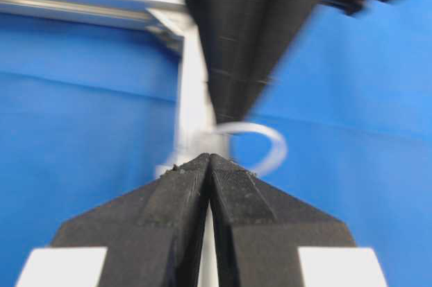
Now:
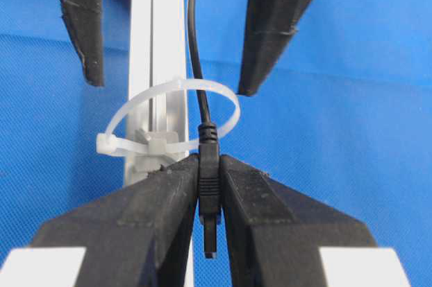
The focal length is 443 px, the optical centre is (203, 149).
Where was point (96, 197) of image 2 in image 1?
hidden
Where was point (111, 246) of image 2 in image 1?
on the gripper
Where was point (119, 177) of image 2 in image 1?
hidden
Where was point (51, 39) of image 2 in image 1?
[116, 89]
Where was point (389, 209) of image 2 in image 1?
[403, 245]
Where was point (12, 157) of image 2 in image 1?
[85, 183]
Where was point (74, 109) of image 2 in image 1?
[135, 147]
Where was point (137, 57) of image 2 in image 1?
[190, 107]
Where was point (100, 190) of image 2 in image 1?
hidden
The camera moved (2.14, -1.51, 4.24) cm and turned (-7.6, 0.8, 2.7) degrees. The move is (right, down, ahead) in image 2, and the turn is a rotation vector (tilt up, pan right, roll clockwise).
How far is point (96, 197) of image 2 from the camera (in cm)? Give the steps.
In image 1: hidden, so can't triangulate
Depth: about 21.5 cm
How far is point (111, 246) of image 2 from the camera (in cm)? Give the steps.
In image 1: it moves with the camera, so can't triangulate
Depth: about 6.9 cm
